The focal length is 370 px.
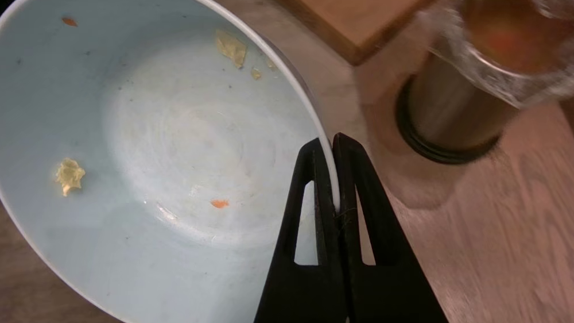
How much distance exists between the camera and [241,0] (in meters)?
0.93

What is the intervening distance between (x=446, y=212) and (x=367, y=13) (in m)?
0.47

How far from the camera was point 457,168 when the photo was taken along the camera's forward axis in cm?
75.1

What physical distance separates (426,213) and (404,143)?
0.15 metres

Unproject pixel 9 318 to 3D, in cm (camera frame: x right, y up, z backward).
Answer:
(-50.2, -28.5, -68.3)

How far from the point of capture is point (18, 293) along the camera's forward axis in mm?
698

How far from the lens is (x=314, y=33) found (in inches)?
34.54

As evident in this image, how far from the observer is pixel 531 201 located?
72.2cm

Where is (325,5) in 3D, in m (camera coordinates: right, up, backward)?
(0.089, 0.354, -0.840)

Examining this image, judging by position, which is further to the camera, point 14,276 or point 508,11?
point 14,276

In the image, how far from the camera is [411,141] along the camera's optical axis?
2.529 feet

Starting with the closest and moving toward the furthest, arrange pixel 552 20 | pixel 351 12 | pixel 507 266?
pixel 552 20 < pixel 507 266 < pixel 351 12

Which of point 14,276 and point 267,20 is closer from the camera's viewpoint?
point 14,276

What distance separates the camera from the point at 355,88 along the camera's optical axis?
2.698ft

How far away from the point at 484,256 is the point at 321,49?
56.0 cm

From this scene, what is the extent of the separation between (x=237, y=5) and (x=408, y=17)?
16.32 inches

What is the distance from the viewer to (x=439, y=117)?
0.67 metres
